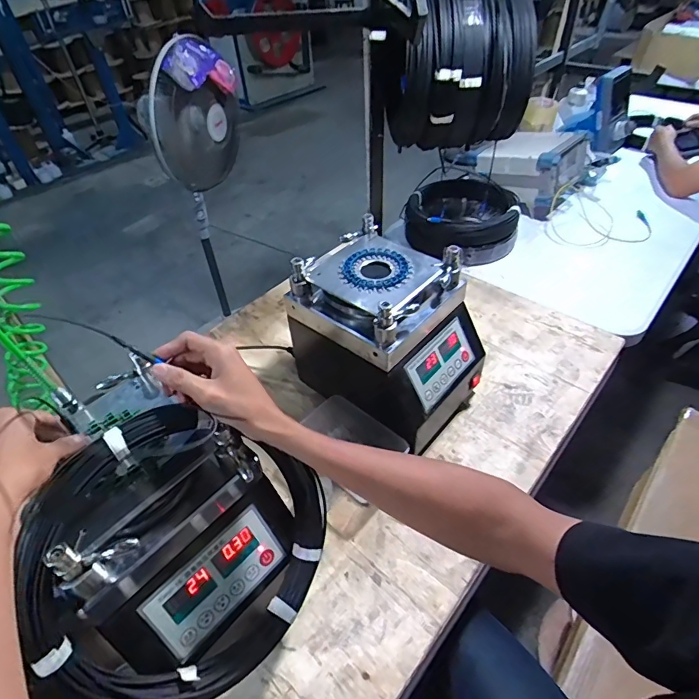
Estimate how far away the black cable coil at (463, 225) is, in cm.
126.7
